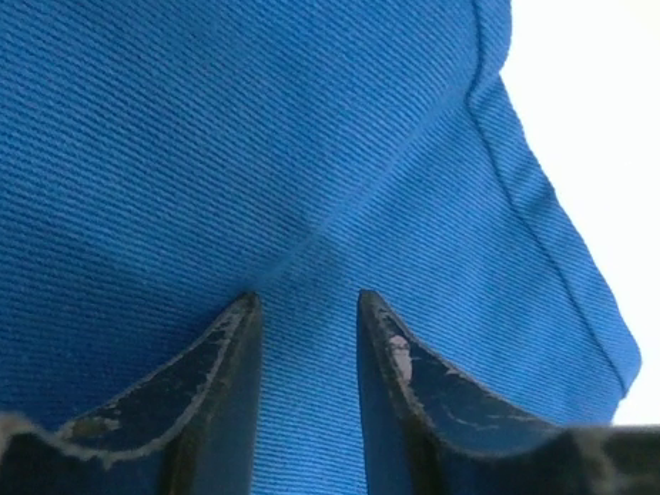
Depth check: is the surface at (x=446, y=19) in front of the surface at (x=106, y=211) from the camera's point of view? (Y/N)
N
please estimate depth for the surface at (x=559, y=151)
A rough figure will do. Reply in plain English.
The estimated depth of the surface at (x=559, y=151) from the camera is 22 cm.
I need the actual distance from the surface at (x=197, y=207) to the surface at (x=424, y=367), not the on-screen one. A rough figure will do. Reply in plain English.
Measured in 3D, the distance from the surface at (x=197, y=207) to the surface at (x=424, y=367) is 6 cm.
Need depth of the surface at (x=156, y=331) from the camera. A rough figure will do. Reply in plain English.
In camera coordinates, the surface at (x=156, y=331) has a depth of 13 cm.
